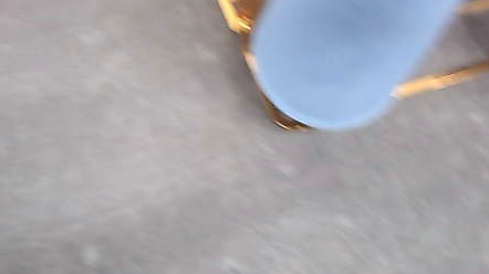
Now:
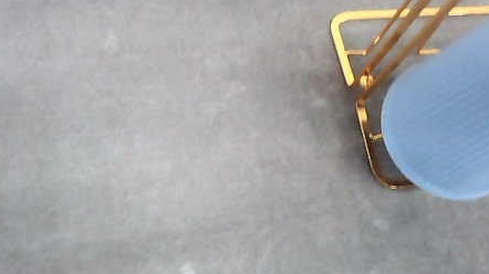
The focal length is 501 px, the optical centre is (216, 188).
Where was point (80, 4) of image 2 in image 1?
out of view
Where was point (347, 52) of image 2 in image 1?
out of view
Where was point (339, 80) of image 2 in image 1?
[223, 28]
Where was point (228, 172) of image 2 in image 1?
[119, 147]
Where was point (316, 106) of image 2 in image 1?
[204, 60]
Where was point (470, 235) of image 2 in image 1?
[383, 162]
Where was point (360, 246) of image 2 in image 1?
[267, 196]
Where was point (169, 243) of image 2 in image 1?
[67, 230]
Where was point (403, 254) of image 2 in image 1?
[313, 195]
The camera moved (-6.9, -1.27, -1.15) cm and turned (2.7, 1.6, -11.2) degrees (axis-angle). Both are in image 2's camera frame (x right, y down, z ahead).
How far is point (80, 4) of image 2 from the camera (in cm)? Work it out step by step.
In image 1: out of view, so can't triangulate
Estimated depth ~ 33.5 cm
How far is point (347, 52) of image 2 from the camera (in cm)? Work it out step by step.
In image 1: out of view, so can't triangulate
Estimated depth ~ 35.3 cm
